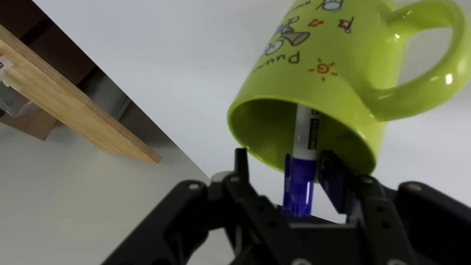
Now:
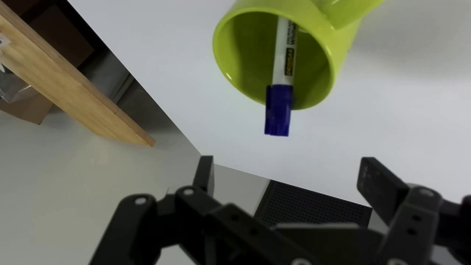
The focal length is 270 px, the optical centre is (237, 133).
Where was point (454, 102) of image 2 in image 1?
out of view
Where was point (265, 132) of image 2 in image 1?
[286, 209]
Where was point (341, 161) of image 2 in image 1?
hidden
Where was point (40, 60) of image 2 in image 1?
[42, 81]
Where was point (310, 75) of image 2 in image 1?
[336, 145]
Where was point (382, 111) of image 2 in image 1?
[408, 159]
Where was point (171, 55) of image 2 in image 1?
[176, 91]
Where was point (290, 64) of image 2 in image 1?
[314, 138]
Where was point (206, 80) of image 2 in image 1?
[214, 116]
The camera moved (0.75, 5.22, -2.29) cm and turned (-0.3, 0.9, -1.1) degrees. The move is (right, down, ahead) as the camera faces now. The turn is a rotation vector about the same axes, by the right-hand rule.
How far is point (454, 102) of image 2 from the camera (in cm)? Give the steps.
In image 1: out of view, so can't triangulate
Depth by eye ≈ 24.7 cm
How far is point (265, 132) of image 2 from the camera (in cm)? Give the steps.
In image 1: (286, 209)
Lens distortion: small
Without the rotation = (286, 209) rotated by (0.3, -0.9, 1.1) degrees = (280, 208)
Parallax in y = 208 − 132 = 76 px
Pixels from centre = 208 − 133 = 75 px
Depth = (focal length × move down − pixels from centre × move ahead) / parallax = (270 × 5.22 − 75 × (-2.29)) / 76 = (1409.4 − (-171.75)) / 76 = 1581.15 / 76 = 20.8 cm
